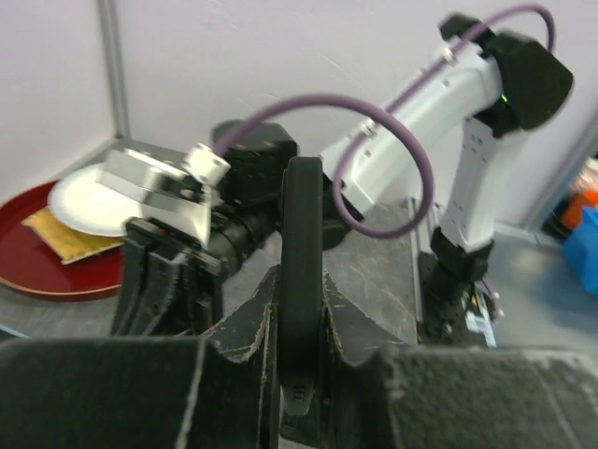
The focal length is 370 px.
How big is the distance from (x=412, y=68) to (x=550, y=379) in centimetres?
79.0

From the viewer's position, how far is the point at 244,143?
279 mm

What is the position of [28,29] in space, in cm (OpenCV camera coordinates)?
(-46.0, -32.7, 60.4)

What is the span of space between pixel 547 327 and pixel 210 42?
84.2 cm

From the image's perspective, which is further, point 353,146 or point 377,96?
point 377,96

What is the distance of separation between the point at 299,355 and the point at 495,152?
1.322 feet

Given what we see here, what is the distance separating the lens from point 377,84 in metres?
0.75

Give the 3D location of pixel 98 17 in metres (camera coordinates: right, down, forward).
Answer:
(-0.424, -0.429, 0.745)

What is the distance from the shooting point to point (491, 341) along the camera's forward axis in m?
0.58

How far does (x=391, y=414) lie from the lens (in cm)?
3.5

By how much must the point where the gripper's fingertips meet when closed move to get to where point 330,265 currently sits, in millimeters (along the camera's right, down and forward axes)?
(48, 52, 510)

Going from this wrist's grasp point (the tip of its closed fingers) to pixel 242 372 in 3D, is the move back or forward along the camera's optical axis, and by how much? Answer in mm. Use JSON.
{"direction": "back", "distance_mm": 103}

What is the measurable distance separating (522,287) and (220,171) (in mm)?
685

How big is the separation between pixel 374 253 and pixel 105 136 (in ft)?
2.25

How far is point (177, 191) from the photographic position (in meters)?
0.22

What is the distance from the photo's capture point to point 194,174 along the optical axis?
225 millimetres

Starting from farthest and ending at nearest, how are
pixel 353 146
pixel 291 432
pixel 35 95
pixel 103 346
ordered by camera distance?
pixel 35 95
pixel 291 432
pixel 353 146
pixel 103 346

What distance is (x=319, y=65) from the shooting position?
2.459 ft

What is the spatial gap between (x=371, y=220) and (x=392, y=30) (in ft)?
1.23

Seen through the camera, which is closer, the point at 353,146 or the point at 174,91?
the point at 353,146

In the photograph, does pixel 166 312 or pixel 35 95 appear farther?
pixel 35 95

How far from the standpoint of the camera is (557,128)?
74.4 centimetres

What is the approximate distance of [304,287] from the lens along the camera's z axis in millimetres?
97

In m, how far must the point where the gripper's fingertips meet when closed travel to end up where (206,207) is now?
0.12

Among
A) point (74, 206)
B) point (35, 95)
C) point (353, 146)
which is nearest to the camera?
point (353, 146)

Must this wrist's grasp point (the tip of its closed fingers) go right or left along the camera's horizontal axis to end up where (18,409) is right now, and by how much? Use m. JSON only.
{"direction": "left", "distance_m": 0.023}

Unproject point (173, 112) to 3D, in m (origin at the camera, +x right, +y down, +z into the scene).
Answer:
(-0.310, -0.267, 0.861)
